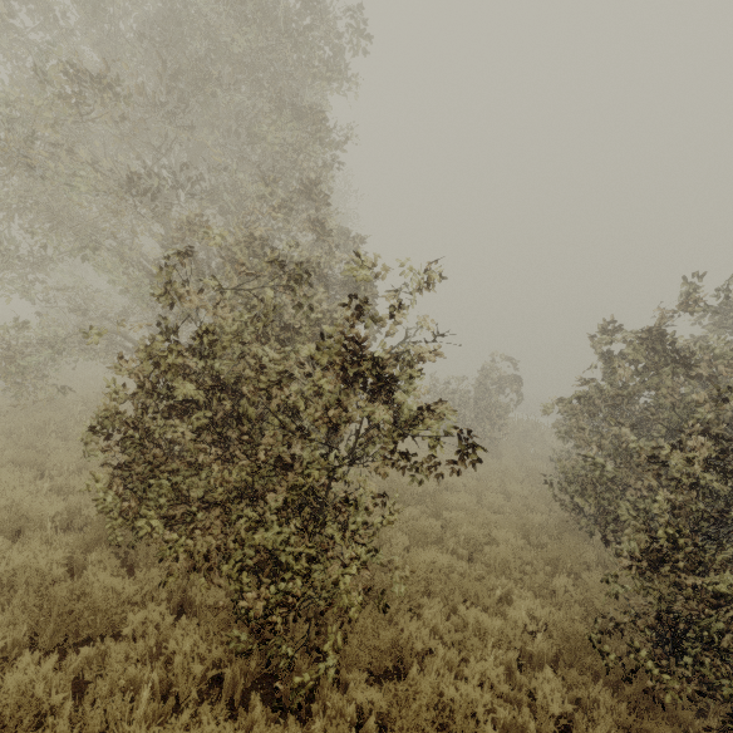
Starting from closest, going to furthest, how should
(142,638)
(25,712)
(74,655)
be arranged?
(25,712)
(74,655)
(142,638)

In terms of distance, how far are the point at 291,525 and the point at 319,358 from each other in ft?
5.71

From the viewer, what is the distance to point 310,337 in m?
6.61

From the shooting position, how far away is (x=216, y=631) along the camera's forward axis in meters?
4.26

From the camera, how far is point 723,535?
4235 millimetres

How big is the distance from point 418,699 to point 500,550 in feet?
14.4

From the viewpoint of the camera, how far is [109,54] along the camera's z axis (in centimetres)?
966

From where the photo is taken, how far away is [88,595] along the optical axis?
4.19 metres

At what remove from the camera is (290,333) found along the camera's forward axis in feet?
19.3

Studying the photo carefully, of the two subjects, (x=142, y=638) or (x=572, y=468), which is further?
(x=572, y=468)

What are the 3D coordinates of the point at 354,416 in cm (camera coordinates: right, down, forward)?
(-10, 40, 315)

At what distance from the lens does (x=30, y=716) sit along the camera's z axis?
10.2 feet

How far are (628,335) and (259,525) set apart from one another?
631 centimetres

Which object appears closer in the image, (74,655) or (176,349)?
(176,349)

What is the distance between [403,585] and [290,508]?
1418mm

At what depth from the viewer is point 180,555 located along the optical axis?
12.0ft

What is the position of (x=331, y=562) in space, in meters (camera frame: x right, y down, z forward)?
(-0.35, 1.97, 3.94)

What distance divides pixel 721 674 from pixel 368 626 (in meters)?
3.65

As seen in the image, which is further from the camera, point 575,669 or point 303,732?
point 575,669

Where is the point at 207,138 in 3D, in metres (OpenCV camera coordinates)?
(-3.96, -5.62, 10.02)

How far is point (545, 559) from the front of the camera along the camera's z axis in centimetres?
790

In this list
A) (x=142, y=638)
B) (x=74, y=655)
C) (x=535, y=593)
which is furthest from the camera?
(x=535, y=593)
